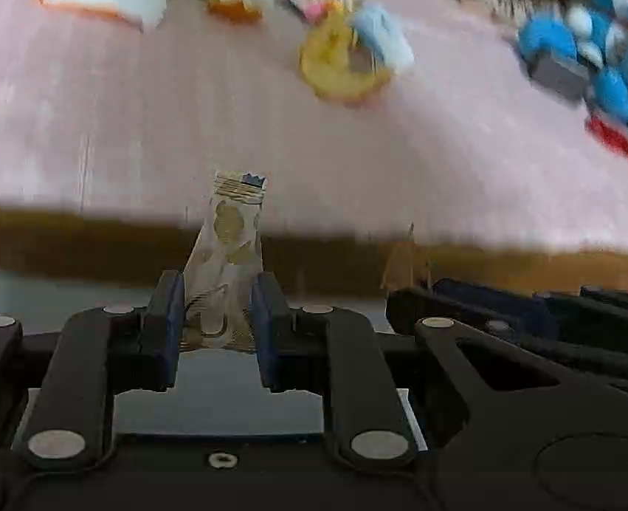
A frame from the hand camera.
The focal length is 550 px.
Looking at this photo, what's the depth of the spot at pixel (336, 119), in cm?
Approx. 32.6 cm
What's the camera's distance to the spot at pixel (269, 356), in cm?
Approx. 10.2 cm
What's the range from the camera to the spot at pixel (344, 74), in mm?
Approx. 341 mm
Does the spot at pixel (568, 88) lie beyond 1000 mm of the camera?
Nope
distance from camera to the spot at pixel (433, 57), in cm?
Approx. 48.7 cm
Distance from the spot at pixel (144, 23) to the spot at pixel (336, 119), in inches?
Approx. 5.7 in
